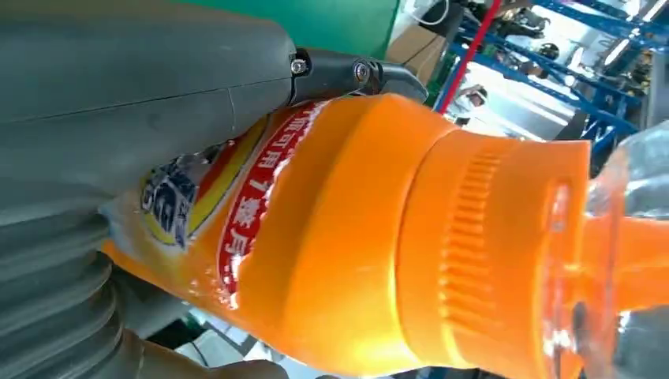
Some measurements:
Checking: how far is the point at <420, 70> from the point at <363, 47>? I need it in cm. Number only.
21.4
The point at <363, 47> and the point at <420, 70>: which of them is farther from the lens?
point at <420, 70>
